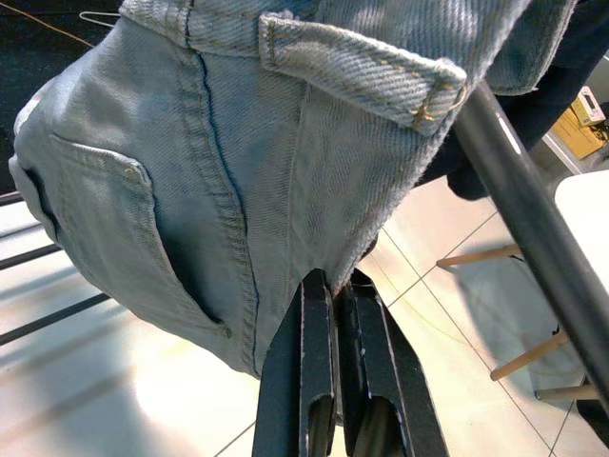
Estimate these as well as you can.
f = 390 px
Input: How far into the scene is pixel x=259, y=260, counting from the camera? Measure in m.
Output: about 0.141 m
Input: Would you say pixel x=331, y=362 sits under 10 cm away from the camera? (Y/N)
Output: Y
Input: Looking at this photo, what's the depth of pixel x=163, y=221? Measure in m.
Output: about 0.169 m
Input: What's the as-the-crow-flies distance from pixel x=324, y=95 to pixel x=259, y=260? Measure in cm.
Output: about 7.3 cm
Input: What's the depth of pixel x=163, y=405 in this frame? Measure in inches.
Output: about 27.8 in
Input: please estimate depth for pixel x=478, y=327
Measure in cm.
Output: about 116.7 cm
